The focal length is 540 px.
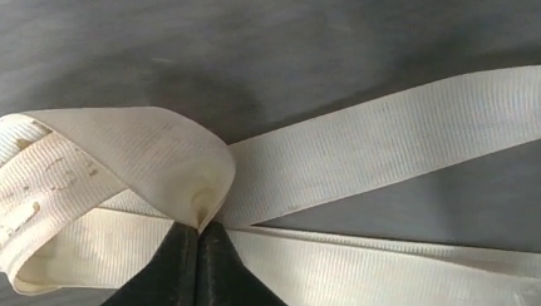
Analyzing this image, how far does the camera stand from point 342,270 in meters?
0.151

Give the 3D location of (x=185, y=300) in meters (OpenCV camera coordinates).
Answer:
(-0.015, 0.025, 0.090)

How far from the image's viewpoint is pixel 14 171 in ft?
0.442

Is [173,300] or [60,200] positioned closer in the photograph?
[173,300]

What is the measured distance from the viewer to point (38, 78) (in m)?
0.140

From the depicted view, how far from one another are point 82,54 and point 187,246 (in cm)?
5.8

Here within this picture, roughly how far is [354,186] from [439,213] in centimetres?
2.3

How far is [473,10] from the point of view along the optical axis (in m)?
0.128

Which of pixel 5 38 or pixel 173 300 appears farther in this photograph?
pixel 5 38

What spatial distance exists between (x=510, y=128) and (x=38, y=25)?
119mm

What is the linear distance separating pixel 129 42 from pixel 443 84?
77 millimetres

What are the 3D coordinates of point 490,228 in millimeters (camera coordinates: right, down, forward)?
(55, 19, 144)

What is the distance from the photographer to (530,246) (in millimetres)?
144

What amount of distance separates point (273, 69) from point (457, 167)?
5.1cm

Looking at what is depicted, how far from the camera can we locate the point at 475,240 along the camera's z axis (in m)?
0.145

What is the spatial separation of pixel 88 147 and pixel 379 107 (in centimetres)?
7.1

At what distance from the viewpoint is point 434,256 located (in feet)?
0.483

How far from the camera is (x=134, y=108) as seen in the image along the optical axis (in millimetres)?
136

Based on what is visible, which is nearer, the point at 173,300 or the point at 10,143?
the point at 173,300

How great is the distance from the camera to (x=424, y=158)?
0.139 m

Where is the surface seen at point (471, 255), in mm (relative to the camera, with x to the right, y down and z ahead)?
(51, 27, 146)
